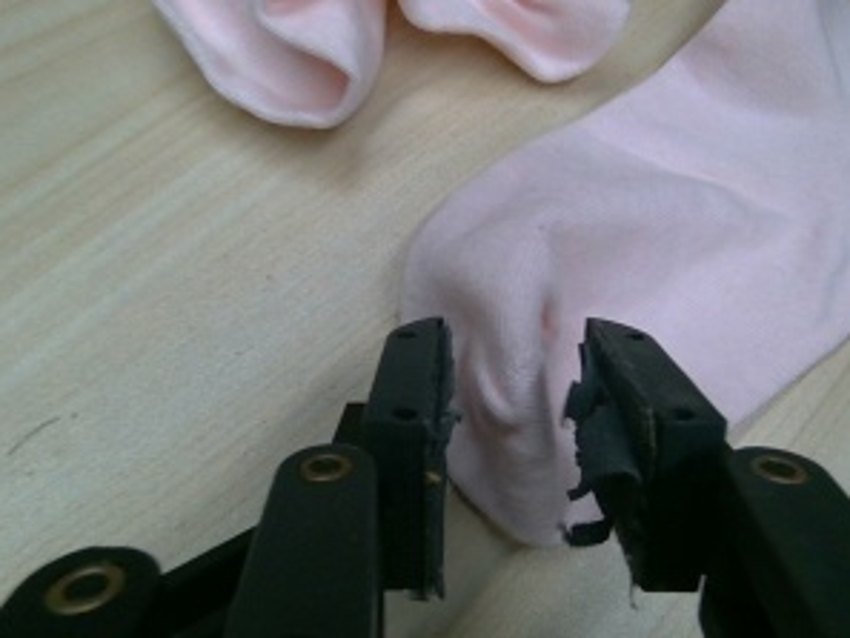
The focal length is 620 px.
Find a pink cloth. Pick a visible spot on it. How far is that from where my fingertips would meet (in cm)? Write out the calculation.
Where the fingertips would meet: at (513, 382), depth ~ 11.4 cm
Pink cloth: at (731, 213), depth ~ 12.9 cm
Ahead = object depth - fingertip depth = 12.9 - 11.4 = 1.5 cm
Right of the fingertips ~ 4.7 cm
Down from the fingertips ~ -3.4 cm
Straight-line distance = sqrt(ahead**2 + right**2 + down**2) = sqrt(1.5**2 + 4.7**2 + (-3.4)**2) = 6.0 cm
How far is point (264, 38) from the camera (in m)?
0.13
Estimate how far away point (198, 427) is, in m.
0.11
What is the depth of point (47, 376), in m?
0.11
